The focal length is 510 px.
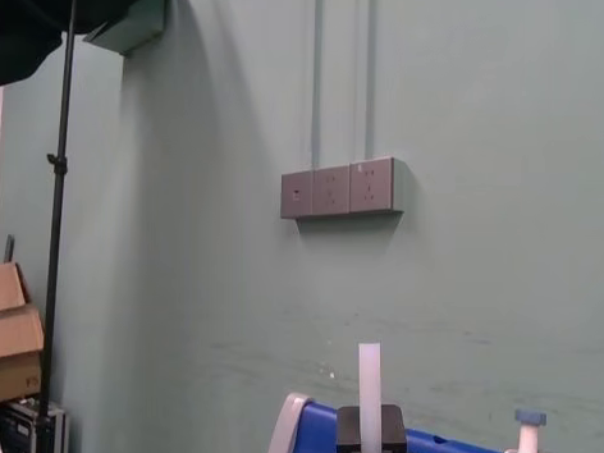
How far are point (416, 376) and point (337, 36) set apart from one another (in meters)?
0.639

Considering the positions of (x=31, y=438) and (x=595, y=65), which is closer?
(x=595, y=65)

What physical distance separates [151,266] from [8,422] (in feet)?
2.639

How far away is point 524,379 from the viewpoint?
0.663 m

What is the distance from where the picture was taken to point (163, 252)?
1.355 m

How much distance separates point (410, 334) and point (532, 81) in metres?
0.422

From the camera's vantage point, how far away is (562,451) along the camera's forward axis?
619 millimetres

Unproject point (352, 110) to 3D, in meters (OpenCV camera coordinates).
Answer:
(0.093, -0.211, 0.925)

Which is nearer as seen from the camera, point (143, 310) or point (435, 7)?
point (435, 7)

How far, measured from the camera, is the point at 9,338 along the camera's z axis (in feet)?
5.495

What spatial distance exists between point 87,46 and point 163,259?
3.016 ft

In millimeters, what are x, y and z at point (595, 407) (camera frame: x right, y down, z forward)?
(368, 227, 596)

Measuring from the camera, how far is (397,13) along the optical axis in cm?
86.9

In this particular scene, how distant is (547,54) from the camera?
680 millimetres

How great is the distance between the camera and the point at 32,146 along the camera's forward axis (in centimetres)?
216.0

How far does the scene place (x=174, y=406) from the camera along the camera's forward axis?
126.2cm

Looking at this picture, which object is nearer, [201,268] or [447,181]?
[447,181]
